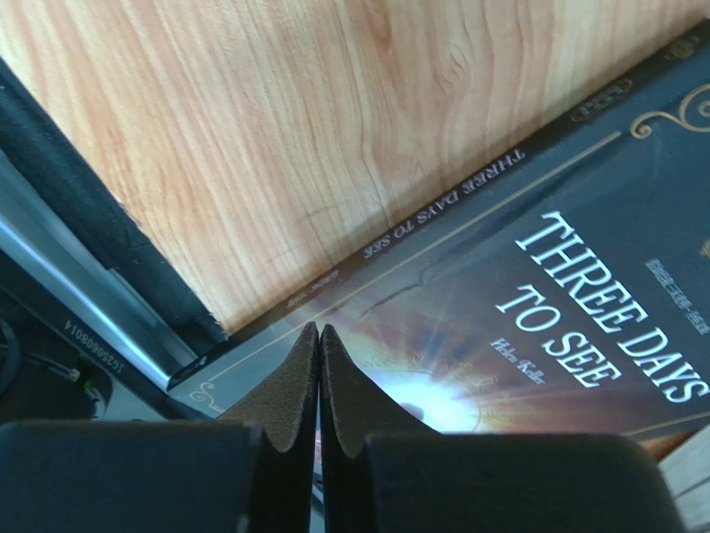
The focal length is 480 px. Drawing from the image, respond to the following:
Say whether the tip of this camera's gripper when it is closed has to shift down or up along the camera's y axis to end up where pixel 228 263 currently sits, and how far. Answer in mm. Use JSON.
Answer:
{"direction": "up", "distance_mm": 21}

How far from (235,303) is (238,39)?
0.094 metres

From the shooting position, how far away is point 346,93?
0.114 metres

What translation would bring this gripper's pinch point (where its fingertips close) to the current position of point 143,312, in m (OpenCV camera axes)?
(-0.071, -0.003, 0.032)

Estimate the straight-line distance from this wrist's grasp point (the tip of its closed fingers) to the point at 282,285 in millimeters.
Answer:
25

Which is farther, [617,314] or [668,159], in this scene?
[617,314]

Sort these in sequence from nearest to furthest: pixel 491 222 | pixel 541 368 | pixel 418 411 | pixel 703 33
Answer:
pixel 703 33 → pixel 491 222 → pixel 541 368 → pixel 418 411

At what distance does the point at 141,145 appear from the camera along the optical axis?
0.403 ft

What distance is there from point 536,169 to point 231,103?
0.249ft

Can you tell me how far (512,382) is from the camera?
0.185 metres

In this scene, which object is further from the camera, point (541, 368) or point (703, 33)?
point (541, 368)

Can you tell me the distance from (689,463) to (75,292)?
0.300 meters

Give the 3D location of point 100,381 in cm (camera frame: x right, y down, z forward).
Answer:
(-10.2, 4.6, 18.3)

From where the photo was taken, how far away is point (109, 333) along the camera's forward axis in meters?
0.178

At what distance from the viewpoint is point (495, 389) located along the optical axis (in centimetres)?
19.0

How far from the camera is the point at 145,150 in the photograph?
12.4cm

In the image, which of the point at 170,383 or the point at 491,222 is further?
the point at 170,383

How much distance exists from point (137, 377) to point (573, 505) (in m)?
0.201

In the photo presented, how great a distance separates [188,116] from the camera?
117mm

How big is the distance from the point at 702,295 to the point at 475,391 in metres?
0.082

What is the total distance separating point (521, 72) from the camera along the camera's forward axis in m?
0.110

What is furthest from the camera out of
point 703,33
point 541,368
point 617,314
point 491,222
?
point 541,368

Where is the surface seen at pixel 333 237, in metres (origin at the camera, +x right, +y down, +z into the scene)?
(-0.007, -0.009, 0.147)

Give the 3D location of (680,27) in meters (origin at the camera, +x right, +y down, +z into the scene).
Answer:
(0.067, -0.050, 0.104)

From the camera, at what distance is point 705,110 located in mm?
109

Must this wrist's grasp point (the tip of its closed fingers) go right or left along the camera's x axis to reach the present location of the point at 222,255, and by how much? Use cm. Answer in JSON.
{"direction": "left", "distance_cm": 3.2}

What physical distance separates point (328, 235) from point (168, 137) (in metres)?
0.053
